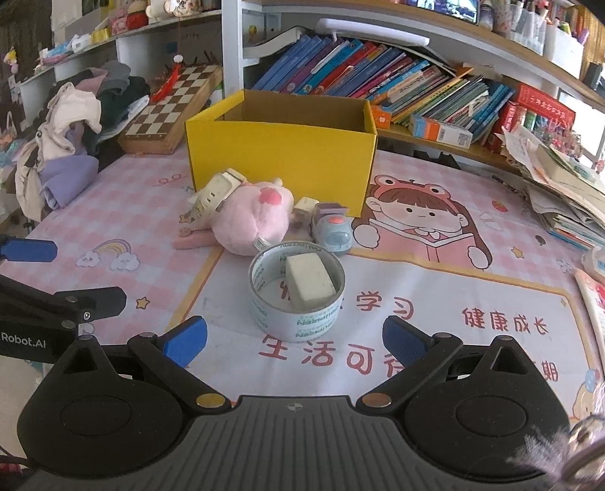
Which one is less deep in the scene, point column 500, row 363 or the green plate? Not in this picture.
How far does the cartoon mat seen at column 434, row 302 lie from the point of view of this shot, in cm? 26.8 centimetres.
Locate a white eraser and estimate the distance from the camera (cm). column 310, row 281, 23.3 centimetres
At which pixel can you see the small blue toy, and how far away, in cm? column 333, row 230, 29.0 centimetres
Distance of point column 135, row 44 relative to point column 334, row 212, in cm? 86.3 centimetres.
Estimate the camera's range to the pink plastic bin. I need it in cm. No pink plastic bin in view.
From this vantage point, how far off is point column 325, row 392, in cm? 20.1 centimetres.
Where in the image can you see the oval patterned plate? No oval patterned plate visible.
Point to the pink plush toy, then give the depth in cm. column 251, row 217, 25.6 centimetres
